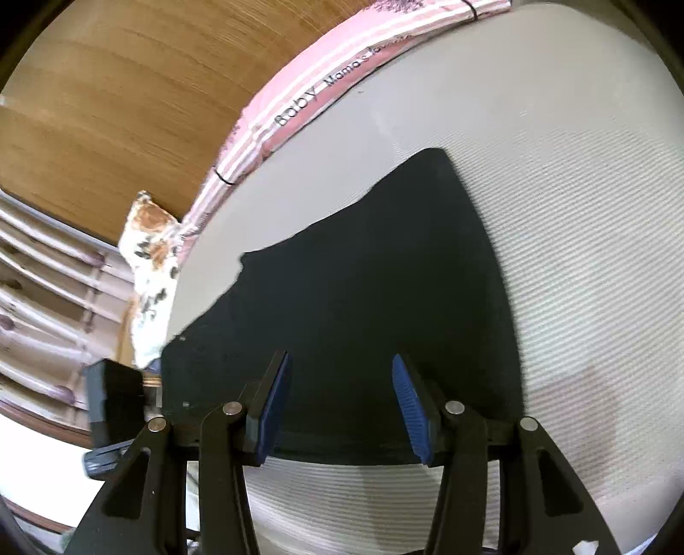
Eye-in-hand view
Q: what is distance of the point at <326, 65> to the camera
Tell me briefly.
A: Estimated at 30.0 cm.
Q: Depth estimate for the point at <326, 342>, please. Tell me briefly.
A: Looks like 20.1 cm.
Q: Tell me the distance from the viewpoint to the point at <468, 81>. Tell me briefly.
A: Looks like 18.8 cm.
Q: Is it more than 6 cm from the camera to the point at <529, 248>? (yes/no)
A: yes
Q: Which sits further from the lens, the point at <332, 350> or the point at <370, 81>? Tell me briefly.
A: That's the point at <370, 81>.
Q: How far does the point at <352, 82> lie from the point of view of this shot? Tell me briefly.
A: The camera is 32.6 cm from the point at <352, 82>.
